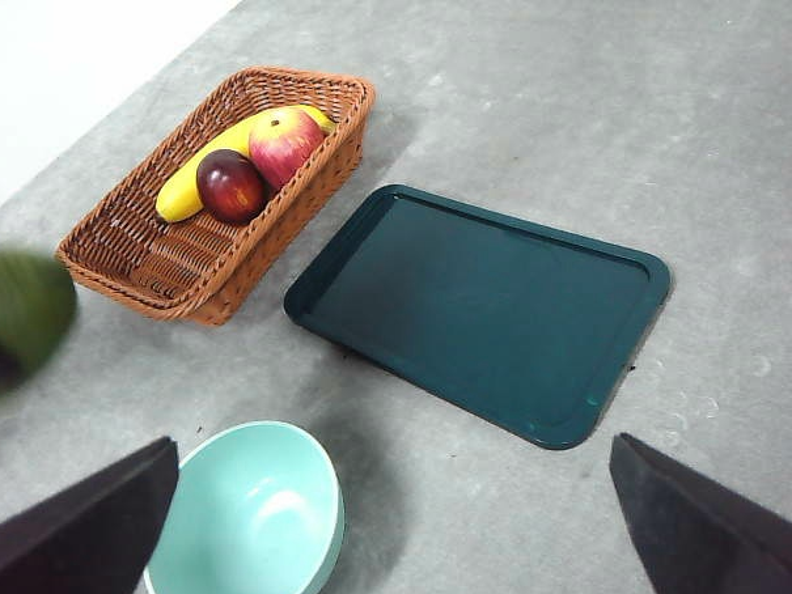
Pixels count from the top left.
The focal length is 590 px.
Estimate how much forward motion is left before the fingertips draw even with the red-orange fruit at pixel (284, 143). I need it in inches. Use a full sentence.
Ignoring sideways offset, the red-orange fruit at pixel (284, 143) is ahead of the fingertips along the gripper's axis by 16.9 in.
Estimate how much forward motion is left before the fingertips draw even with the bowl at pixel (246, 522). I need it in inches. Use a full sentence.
Ignoring sideways offset, the bowl at pixel (246, 522) is ahead of the fingertips along the gripper's axis by 8.1 in.
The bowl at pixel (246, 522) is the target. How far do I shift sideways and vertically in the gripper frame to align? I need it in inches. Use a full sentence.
To line the gripper up with the bowl at pixel (246, 522) in its own frame, it should move 3.8 in to the left and 7.7 in down.
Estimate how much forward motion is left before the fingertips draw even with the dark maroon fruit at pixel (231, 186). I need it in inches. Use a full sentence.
Ignoring sideways offset, the dark maroon fruit at pixel (231, 186) is ahead of the fingertips along the gripper's axis by 16.6 in.
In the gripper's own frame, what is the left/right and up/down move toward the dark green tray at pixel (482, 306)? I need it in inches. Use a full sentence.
The in-plane displacement from the gripper axis to the dark green tray at pixel (482, 306) amounts to 2.6 in to the right and 3.3 in down.
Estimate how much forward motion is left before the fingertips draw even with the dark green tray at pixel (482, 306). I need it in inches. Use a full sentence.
Ignoring sideways offset, the dark green tray at pixel (482, 306) is ahead of the fingertips along the gripper's axis by 12.1 in.
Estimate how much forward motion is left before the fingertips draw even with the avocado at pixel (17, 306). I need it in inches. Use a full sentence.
Ignoring sideways offset, the avocado at pixel (17, 306) is ahead of the fingertips along the gripper's axis by 3.7 in.
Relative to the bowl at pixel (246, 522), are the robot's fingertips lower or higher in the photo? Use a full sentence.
The robot's fingertips are higher in the photo.
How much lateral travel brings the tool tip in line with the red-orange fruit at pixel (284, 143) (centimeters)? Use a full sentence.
Seen from the wrist camera, the red-orange fruit at pixel (284, 143) is offset from the fingertips by 9.5 cm to the left.
